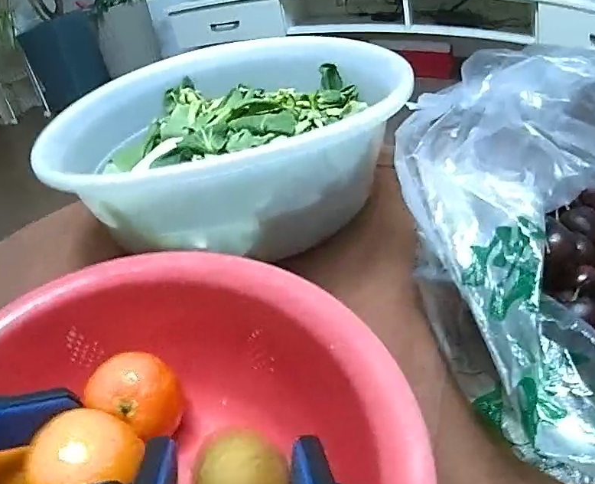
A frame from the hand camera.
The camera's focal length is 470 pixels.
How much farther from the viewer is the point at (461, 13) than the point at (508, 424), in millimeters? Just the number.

1721

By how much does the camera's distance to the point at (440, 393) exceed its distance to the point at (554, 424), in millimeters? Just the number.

48

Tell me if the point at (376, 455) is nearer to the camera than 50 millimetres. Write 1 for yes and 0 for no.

0

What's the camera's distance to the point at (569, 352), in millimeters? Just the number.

122

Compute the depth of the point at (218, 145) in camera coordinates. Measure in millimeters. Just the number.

278

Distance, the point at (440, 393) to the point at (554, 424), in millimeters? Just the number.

54

